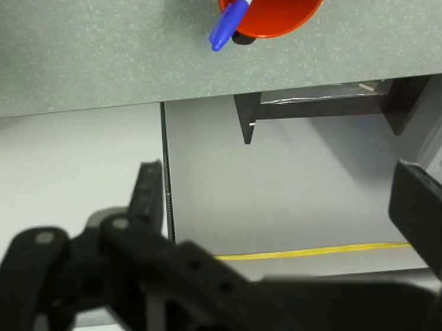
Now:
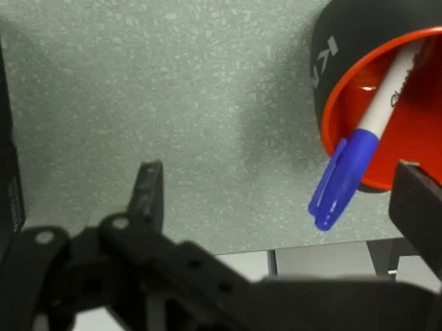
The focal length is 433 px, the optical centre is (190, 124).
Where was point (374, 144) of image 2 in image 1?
[246, 7]
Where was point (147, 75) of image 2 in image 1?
out of view
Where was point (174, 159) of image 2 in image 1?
[113, 25]
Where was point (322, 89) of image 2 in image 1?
out of view
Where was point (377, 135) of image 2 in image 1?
[248, 2]
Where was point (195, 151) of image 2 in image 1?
[130, 20]
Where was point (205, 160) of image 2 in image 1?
[136, 27]
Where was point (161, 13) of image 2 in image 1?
out of view
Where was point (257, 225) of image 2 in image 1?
[167, 80]
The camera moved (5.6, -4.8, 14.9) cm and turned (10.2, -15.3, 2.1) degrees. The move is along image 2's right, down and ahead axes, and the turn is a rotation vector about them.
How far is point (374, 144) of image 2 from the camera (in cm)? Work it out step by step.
In image 1: (246, 7)
Lens distortion: small
Without the rotation = (246, 7) rotated by (-10.2, 15.3, -2.1) degrees = (364, 78)
Disparity in y = 78 - 144 = -66 px
Pixels from centre = 78 - 124 = -46 px
Depth = (focal length * move down - pixels from centre * move ahead) / disparity = (433 * (-4.8) - (-46) * 14.9) / (-66) = (-2078.4 - (-685.4)) / (-66) = -1393 / (-66) = 21.1 cm
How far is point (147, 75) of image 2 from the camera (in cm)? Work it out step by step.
In image 1: out of view, so can't triangulate
Estimated depth ≈ 28.9 cm
